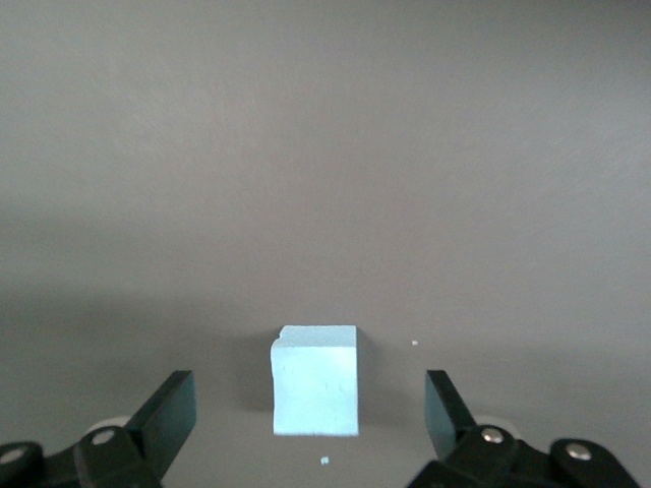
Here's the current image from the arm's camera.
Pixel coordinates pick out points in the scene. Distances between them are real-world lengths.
Prompt: How far is the spot at pixel (346, 75) located from the spot at pixel (624, 242)?
Response: It comes to 10.2 in.

Prompt: Straight-line distance, the spot at pixel (369, 423) to the spot at pixel (565, 401)?
Response: Roughly 6.3 in in a straight line.

Prompt: I need the actual distance from the spot at pixel (590, 300) to the spot at pixel (446, 94), not the on-screen one.
Response: About 8.0 in, straight-line.

Prompt: Could you estimate how far the spot at pixel (187, 193) is from the camera?
Response: The depth is 12.8 in.

